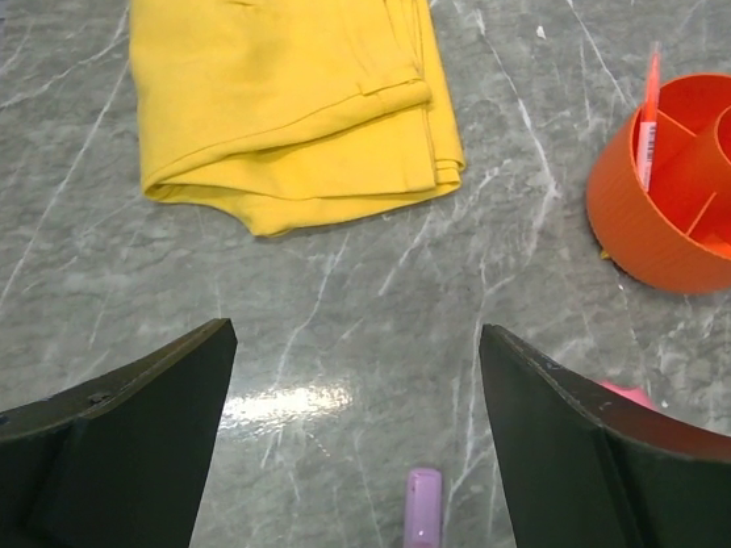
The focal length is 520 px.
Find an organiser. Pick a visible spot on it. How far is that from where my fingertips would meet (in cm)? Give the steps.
Where the fingertips would meet: at (356, 334), depth ≈ 14.9 cm
Organiser: at (715, 222), depth ≈ 36.8 cm
Forward = object depth - fingertip depth = 36.8 - 14.9 = 21.9 cm
Right of the fingertips ≈ 25.1 cm
Down from the fingertips ≈ -5.4 cm
Distance = √(forward² + right² + down²) = √(21.9² + 25.1² + (-5.4)²) = 33.7 cm
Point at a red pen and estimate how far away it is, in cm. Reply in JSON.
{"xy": [651, 91], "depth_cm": 34.9}
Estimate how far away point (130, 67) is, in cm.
42.3
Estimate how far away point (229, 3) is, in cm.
41.7
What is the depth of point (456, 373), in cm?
38.3
